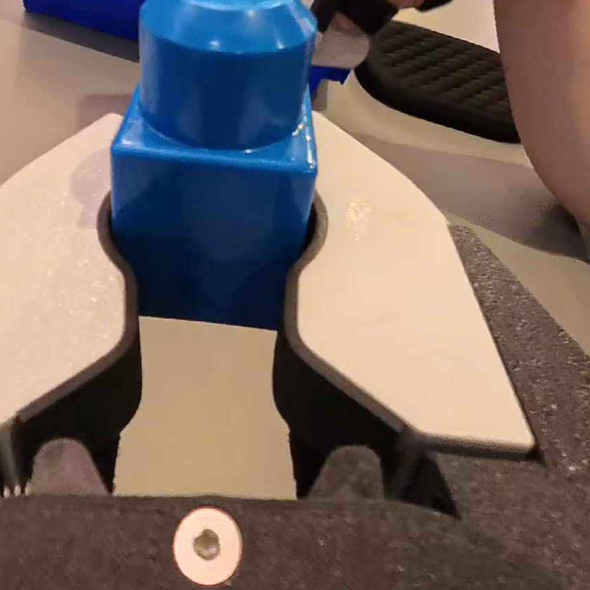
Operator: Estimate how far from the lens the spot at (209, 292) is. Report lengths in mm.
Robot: The depth is 100mm.
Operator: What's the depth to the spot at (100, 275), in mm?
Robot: The spot at (100, 275) sits about 81mm away.
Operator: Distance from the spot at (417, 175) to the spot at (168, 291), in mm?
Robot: Approximately 409mm.
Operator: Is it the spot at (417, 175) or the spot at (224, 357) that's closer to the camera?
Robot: The spot at (224, 357) is nearer the lens.
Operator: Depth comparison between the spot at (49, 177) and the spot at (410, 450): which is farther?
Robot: I'd go with the spot at (49, 177).
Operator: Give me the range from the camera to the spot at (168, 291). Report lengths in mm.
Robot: I'd estimate 99mm.
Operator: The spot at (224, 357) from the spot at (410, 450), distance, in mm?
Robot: About 279mm apart.
